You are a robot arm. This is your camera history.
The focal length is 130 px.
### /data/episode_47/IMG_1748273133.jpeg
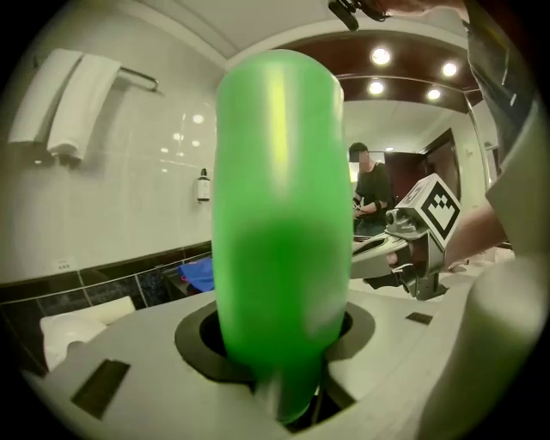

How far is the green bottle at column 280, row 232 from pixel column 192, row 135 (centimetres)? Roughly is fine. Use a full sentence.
The segment joining the green bottle at column 280, row 232 and pixel column 192, row 135 has a length of 79 centimeters.
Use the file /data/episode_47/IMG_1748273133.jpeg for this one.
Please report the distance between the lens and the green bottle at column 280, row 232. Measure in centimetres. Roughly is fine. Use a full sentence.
The range from the camera to the green bottle at column 280, row 232 is 4 centimeters.
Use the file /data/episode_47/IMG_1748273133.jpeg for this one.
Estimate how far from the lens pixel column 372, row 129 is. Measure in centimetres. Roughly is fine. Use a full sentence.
Pixel column 372, row 129 lies at roughly 141 centimeters from the camera.
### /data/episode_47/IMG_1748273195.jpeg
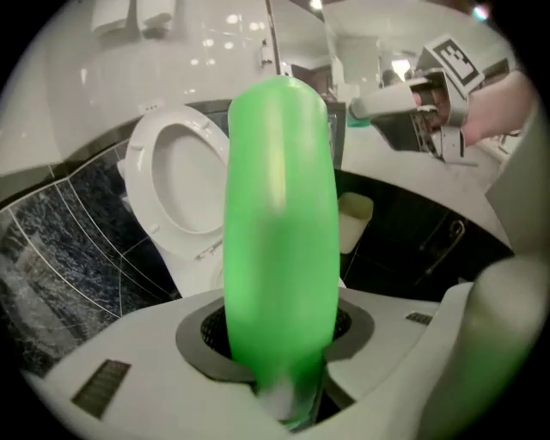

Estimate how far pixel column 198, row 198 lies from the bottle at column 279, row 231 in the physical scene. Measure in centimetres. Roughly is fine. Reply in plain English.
Straight-line distance, the bottle at column 279, row 231 to pixel column 198, row 198: 42 centimeters.
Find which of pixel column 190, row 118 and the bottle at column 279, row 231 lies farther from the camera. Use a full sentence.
In this photo, of pixel column 190, row 118 and the bottle at column 279, row 231, the more distant one is pixel column 190, row 118.
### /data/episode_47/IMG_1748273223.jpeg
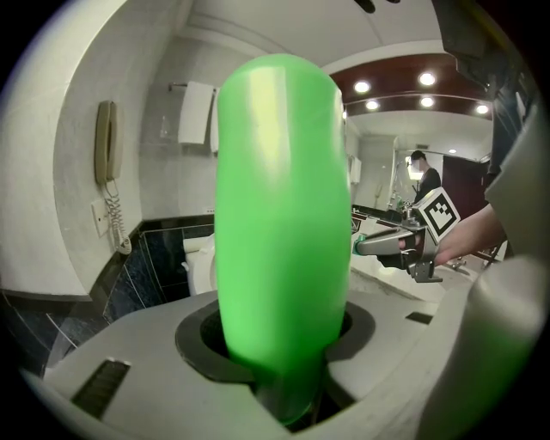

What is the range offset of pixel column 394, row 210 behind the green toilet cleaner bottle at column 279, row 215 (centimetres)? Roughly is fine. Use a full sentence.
Measured from the camera, pixel column 394, row 210 sits behind the green toilet cleaner bottle at column 279, row 215 by 182 centimeters.
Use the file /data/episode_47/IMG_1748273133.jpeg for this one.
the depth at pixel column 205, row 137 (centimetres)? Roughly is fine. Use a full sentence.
Relative to the camera, pixel column 205, row 137 sits at a depth of 62 centimeters.
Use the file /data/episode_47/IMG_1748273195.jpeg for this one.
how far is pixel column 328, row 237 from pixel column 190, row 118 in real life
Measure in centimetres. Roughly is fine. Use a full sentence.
Measured point to point, pixel column 190, row 118 and pixel column 328, row 237 are 44 centimeters apart.
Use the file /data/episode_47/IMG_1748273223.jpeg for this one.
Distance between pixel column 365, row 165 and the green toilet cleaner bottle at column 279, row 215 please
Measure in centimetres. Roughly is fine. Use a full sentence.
As the crow flies, pixel column 365, row 165 to the green toilet cleaner bottle at column 279, row 215 is 278 centimeters.
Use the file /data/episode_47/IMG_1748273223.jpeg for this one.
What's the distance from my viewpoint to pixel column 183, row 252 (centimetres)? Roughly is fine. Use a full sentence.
The camera is separated from pixel column 183, row 252 by 71 centimeters.
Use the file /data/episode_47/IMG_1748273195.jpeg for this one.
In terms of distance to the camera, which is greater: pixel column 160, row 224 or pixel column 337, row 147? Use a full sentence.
Of pixel column 160, row 224 and pixel column 337, row 147, the more remote from the camera is pixel column 337, row 147.
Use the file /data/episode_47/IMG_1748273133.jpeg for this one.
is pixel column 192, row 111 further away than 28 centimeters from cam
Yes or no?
Yes.
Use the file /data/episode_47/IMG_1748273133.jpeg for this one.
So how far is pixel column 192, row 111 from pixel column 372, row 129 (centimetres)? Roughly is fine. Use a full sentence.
The distance separating pixel column 192, row 111 and pixel column 372, row 129 is roughly 221 centimeters.
